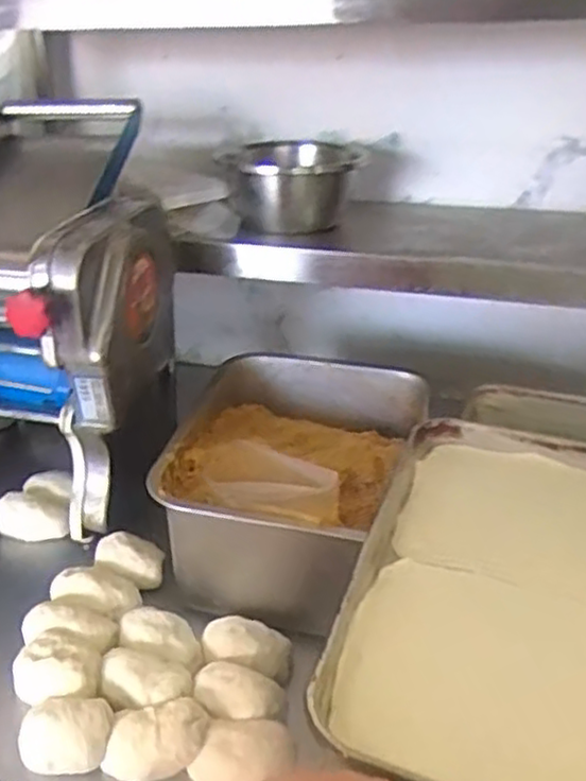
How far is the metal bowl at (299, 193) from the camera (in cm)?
99.8
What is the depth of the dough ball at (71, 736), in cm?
62.1
